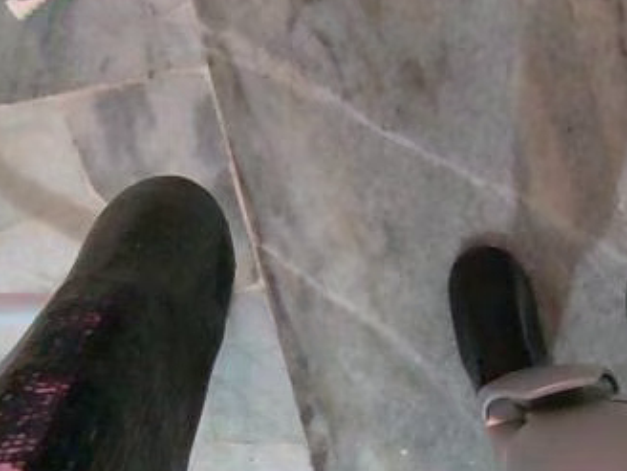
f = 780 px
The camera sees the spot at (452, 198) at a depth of 65.8 cm.
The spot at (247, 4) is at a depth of 67.0 cm.
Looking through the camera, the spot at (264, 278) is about 69.7 cm away.
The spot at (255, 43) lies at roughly 67.3 cm from the camera.
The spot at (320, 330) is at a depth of 69.1 cm.
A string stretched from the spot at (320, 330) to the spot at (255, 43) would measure 25.3 cm.
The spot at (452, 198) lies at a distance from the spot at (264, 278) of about 17.8 cm.
